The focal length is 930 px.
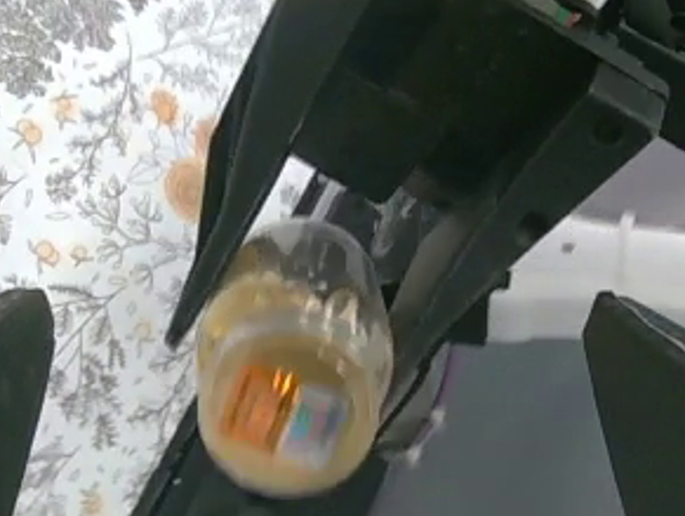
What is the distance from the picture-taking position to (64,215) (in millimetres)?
497

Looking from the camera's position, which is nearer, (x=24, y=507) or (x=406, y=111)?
(x=406, y=111)

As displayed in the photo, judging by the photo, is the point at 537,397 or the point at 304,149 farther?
the point at 537,397

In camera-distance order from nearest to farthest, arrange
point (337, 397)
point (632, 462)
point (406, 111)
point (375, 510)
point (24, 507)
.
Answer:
1. point (632, 462)
2. point (337, 397)
3. point (406, 111)
4. point (24, 507)
5. point (375, 510)

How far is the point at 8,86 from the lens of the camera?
1.632ft

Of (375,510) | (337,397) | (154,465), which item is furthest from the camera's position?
(375,510)

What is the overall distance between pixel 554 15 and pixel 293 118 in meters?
0.070

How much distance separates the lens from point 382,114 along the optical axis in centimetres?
26.8

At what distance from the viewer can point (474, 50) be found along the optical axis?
239 mm

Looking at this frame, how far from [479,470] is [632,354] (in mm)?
548

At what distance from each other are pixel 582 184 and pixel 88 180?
0.345 m

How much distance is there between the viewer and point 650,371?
0.406ft

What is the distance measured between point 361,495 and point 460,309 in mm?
354

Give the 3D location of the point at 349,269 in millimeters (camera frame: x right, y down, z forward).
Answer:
(2, 3, 236)

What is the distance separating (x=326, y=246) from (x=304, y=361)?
5.2cm

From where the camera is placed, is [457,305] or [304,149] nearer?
[457,305]

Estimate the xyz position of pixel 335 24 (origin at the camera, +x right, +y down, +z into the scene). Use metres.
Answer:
(-0.002, -0.058, 0.225)

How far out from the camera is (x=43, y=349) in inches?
5.83

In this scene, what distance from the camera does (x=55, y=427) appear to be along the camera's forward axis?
0.461 meters

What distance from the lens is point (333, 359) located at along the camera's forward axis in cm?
19.8

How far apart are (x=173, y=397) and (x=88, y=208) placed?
114mm

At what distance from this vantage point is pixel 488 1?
0.225 m

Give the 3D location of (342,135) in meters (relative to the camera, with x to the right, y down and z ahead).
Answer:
(0.000, -0.037, 0.280)
